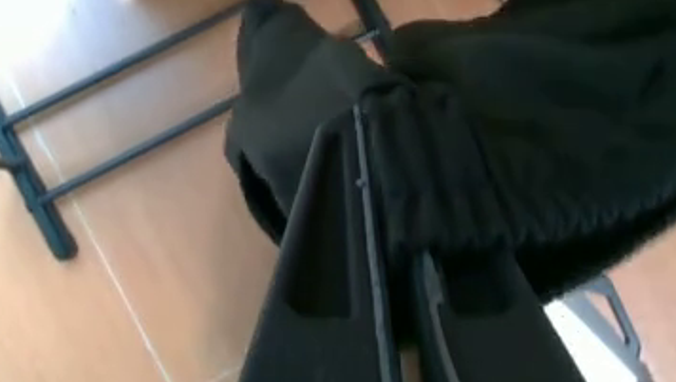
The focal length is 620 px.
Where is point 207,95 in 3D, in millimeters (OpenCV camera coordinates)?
(-268, -197, 1267)

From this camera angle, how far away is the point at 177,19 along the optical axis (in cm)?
125.2

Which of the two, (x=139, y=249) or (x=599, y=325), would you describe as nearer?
(x=599, y=325)

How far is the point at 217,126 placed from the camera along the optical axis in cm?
126.5

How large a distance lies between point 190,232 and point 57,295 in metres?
0.29

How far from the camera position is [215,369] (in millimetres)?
1285

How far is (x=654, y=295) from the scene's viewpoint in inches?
54.58

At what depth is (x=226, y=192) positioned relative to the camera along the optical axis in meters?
1.28

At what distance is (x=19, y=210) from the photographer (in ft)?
4.03

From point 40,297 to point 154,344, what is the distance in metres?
0.24

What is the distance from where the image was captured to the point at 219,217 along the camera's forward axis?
1279 mm

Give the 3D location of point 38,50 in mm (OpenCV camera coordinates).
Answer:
(-597, -282, 1217)

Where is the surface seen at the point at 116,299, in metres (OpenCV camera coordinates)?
(-0.445, 0.215, 1.257)

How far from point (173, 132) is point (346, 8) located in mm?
441

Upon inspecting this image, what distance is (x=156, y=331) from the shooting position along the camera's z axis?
1269 millimetres

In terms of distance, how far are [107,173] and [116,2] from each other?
347mm

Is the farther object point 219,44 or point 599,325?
point 219,44

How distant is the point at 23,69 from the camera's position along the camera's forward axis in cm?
121.4

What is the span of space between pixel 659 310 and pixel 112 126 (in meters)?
1.23

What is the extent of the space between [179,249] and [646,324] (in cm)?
101.5

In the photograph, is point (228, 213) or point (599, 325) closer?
point (599, 325)
